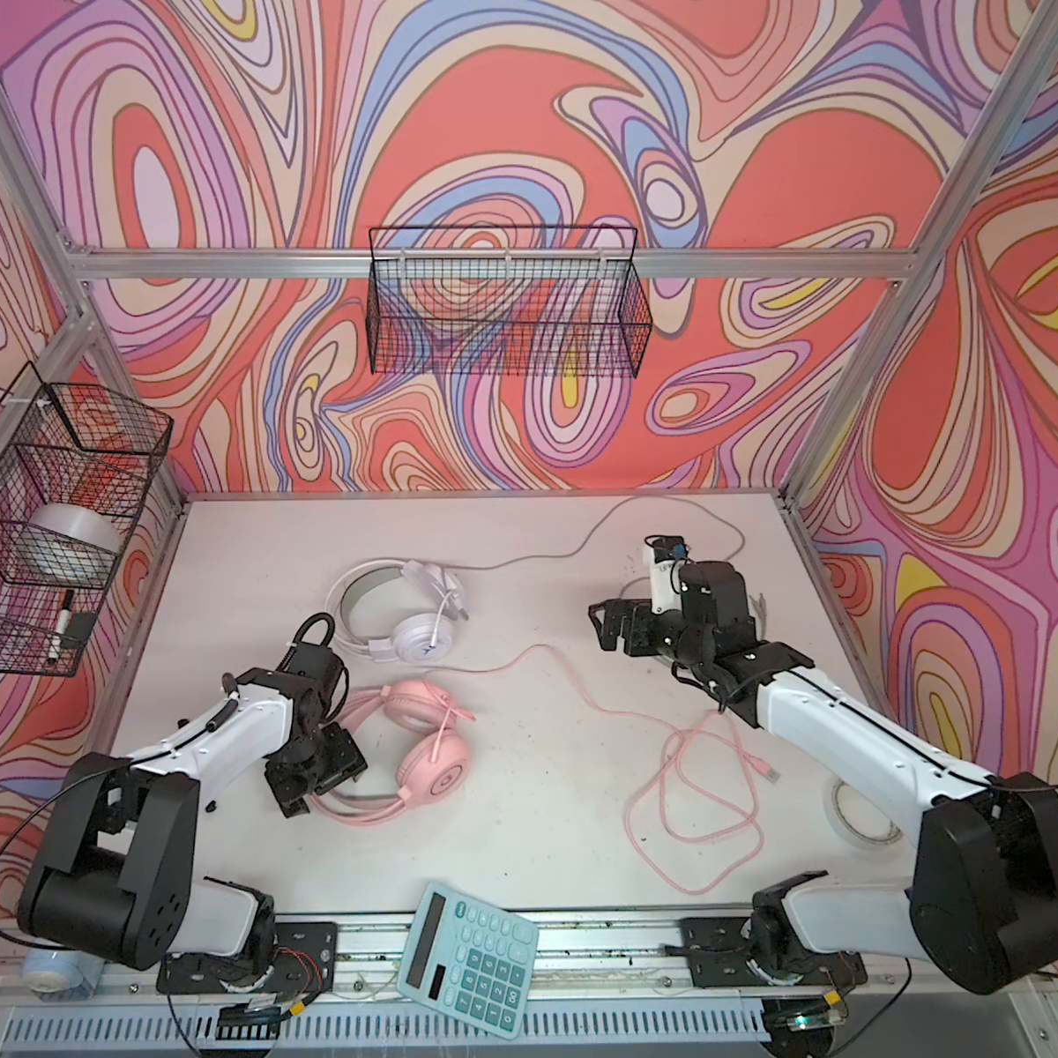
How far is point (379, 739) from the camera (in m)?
0.92
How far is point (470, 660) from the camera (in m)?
1.01
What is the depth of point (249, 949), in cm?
65.0
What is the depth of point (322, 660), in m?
0.75
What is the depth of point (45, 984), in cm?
66.6
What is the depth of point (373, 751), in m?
0.91
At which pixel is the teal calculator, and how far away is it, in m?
(464, 955), 0.727 m
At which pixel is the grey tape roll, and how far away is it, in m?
(83, 546), 0.715 m
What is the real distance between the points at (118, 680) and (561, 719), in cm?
70.1
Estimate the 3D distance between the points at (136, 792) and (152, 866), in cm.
6.5
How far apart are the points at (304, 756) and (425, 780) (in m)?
0.16
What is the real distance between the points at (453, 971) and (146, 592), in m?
0.80
